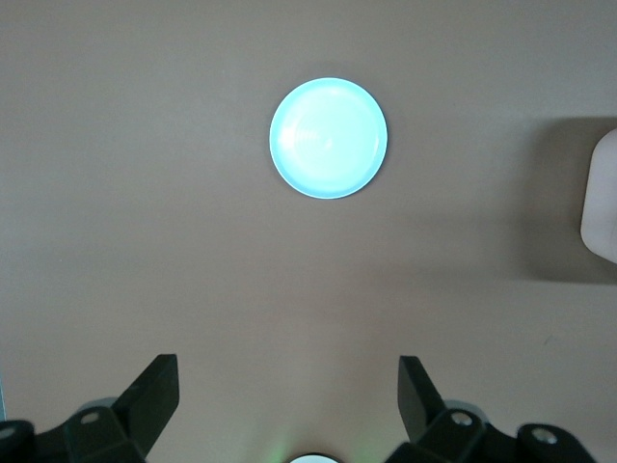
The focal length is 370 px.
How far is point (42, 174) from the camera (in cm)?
66.7
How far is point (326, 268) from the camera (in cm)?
64.3
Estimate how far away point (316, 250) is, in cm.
63.9
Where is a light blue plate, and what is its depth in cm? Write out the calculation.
Location: (329, 130)
Edge pixels: (328, 78), (328, 198)
Span in pixels = 198 - 78 = 120 px
Actual span ≈ 18.4 cm
Depth = focal length × actual span / span in pixels = 370 × 18.4 / 120 = 56.7 cm
